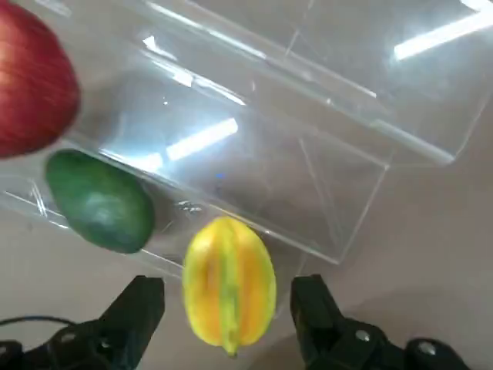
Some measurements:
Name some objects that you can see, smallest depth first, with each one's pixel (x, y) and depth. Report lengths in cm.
1. red apple: [40, 90]; 13.7 cm
2. green avocado: [104, 203]; 20.7 cm
3. yellow star fruit: [229, 288]; 21.1 cm

